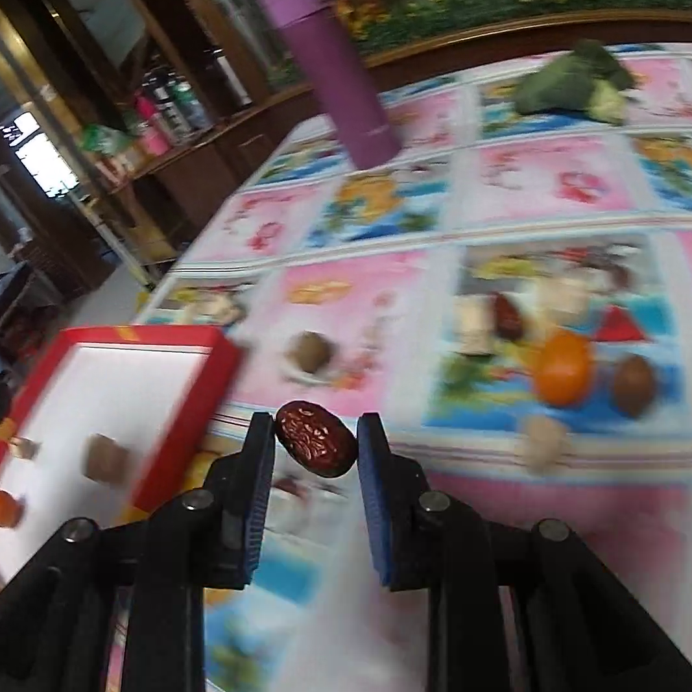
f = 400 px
- Is the red date too wide to grasp if the fingers open to 0.04 meters? Format: JSON
- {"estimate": false}
- For the purple flask to reach the red date, which depth direction relative to the camera is needed: farther or closer? Format: JSON
- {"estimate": "closer"}
- From the red date, which vertical direction in the image leads to the purple flask? Say up or down. Format: JSON
- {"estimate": "up"}
